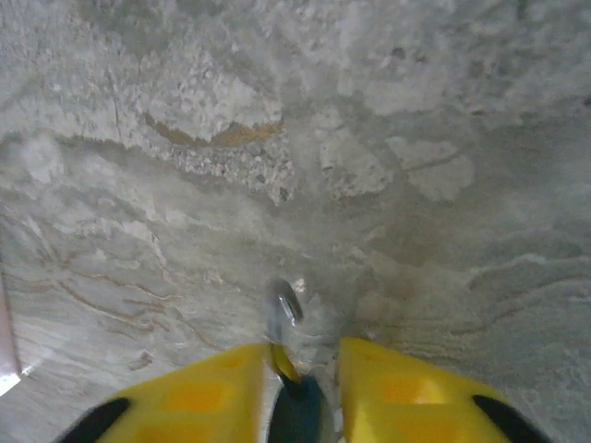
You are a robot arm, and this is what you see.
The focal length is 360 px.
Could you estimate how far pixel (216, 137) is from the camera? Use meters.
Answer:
I'd estimate 0.088 meters.
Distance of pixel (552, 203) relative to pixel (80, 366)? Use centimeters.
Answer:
Somewhere around 22.3 centimeters.
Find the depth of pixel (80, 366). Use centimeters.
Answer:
Looks like 19.2 centimeters.
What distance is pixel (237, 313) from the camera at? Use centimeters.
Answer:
Estimated at 11.4 centimeters.
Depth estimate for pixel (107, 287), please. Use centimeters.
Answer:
14.2 centimeters or so.
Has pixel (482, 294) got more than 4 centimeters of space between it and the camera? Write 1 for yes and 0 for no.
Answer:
1
